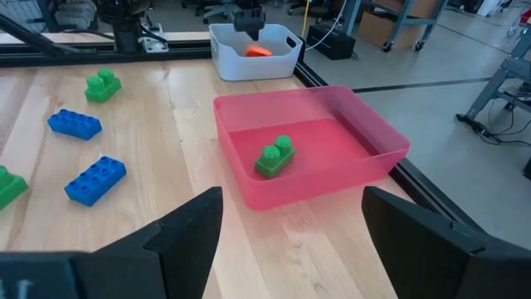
The along-axis distance from the fingertips to the pink tray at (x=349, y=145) works out to 13.2 inches.
The along-axis distance from the fingertips to the small green two-stud block at (x=13, y=186) works out to 6.8 inches.
The along-axis distance from the fingertips to the blue block at (x=87, y=188) works out to 6.9 inches.
